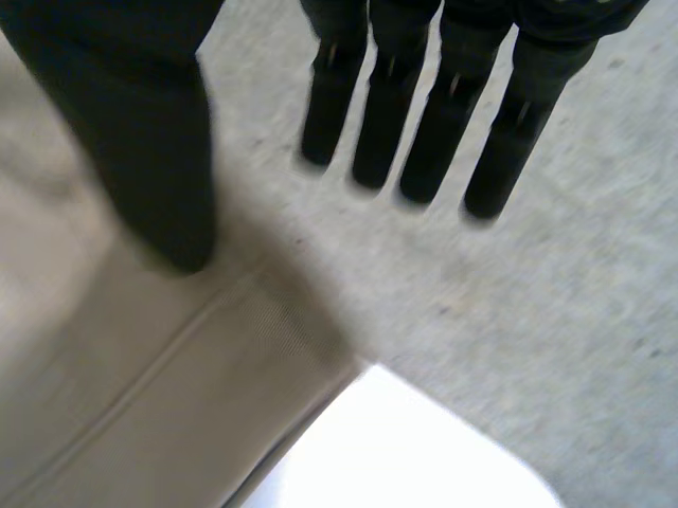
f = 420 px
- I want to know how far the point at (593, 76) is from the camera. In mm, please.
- Depth: 460mm.
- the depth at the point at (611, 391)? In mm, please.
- It's about 509mm away.
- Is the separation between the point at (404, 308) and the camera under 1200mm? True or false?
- true
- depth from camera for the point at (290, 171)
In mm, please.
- I'd estimate 529mm.
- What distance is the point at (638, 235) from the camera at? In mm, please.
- Estimated at 478mm.
